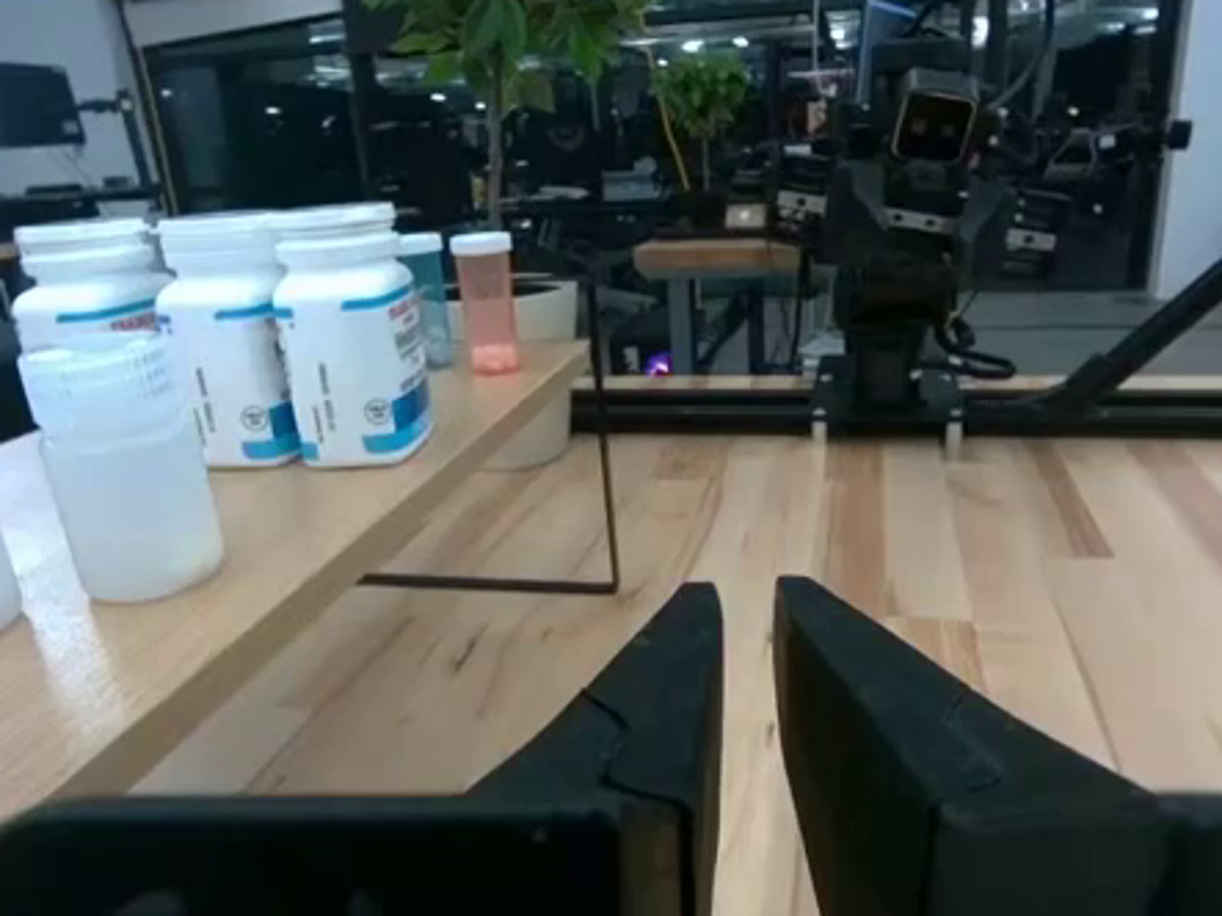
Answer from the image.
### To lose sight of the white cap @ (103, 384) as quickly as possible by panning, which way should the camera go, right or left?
Right.

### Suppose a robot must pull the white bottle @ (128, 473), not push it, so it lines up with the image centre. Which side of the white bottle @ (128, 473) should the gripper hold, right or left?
Right.

